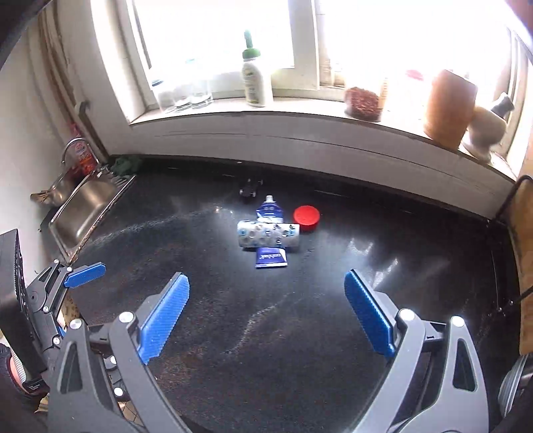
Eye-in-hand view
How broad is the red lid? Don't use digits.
five centimetres

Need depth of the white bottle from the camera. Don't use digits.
thirty-three centimetres

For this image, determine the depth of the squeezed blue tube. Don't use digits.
forty-one centimetres

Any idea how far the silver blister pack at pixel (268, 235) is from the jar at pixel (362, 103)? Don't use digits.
twenty-nine centimetres

